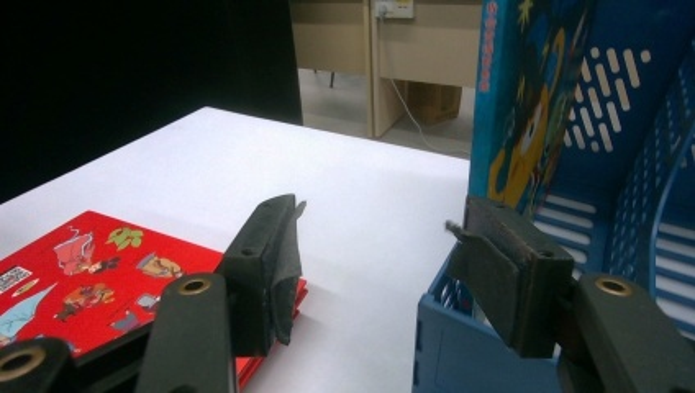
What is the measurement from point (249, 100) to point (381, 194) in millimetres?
1365

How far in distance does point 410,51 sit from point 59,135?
1.327 meters

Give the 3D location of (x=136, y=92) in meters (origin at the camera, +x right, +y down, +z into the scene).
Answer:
(-0.731, -0.363, 1.230)

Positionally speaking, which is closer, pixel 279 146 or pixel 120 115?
pixel 279 146

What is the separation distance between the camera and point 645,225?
7.65 inches

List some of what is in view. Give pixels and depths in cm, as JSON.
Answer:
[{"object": "blue rack", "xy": [574, 123], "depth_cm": 31.4}]

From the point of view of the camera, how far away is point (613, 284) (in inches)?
2.55

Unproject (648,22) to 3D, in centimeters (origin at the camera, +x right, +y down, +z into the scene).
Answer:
(21.7, -12.6, 25.5)

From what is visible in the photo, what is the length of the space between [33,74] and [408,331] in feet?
4.069

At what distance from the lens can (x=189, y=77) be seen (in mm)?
1388

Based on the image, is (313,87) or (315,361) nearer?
(315,361)

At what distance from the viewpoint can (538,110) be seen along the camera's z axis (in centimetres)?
19.5

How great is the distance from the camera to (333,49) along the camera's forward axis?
5.668 ft

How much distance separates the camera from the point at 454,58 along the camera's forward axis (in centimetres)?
149.3

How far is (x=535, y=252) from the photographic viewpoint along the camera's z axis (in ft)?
0.227

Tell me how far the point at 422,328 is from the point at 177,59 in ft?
4.794

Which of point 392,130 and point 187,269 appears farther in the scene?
point 392,130

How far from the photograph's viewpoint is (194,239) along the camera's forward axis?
0.343m
